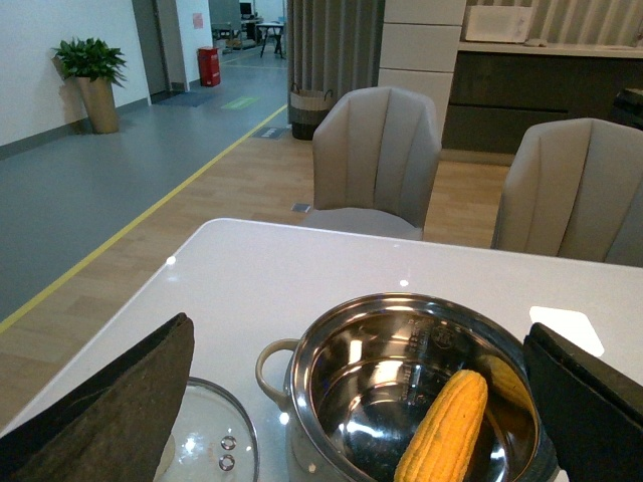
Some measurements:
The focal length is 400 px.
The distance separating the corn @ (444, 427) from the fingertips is 11.1 inches.
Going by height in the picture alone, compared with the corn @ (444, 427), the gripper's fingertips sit higher.
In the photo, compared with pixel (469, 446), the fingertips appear higher.
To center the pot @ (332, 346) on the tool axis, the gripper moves 0.1 inches to the right and 9.1 inches down.
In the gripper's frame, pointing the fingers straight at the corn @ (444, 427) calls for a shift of 3.7 inches to the right and 9.0 inches down.
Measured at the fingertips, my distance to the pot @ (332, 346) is 12.9 inches.
